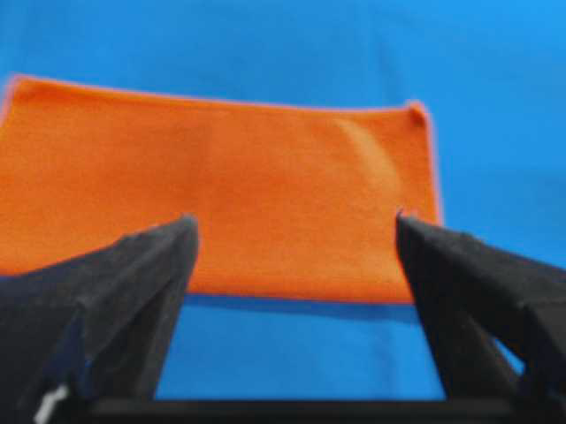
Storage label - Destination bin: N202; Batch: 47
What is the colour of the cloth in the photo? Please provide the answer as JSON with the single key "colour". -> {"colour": "orange"}
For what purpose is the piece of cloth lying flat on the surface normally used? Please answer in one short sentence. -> It is normally used for wiping or drying things.
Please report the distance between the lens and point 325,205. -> 0.355 metres.
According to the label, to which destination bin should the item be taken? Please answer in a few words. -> Bin N202
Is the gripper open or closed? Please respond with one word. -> Open
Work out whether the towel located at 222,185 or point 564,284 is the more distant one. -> The towel located at 222,185.
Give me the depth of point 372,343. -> 0.331 metres.
